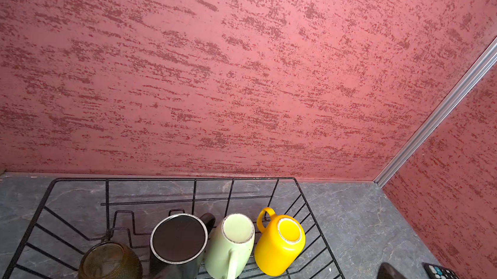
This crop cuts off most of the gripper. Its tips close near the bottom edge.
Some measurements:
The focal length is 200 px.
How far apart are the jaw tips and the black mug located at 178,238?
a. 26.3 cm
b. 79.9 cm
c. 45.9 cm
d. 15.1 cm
a
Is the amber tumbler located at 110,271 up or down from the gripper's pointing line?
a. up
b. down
b
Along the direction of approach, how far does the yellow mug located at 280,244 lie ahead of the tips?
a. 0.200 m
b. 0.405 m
a
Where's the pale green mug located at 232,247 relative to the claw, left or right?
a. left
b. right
a
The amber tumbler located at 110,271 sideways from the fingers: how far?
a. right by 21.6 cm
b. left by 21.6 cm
b
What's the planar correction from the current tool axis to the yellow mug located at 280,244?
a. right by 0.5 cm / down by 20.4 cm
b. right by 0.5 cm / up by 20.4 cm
a
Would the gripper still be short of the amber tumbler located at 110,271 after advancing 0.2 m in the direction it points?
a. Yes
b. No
b
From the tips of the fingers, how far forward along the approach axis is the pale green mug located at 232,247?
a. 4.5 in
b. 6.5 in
b
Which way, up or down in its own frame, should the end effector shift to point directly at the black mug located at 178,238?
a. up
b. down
b
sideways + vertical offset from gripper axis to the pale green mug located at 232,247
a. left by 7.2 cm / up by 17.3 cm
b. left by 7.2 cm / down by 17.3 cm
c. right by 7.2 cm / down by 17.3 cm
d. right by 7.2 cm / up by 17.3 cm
b
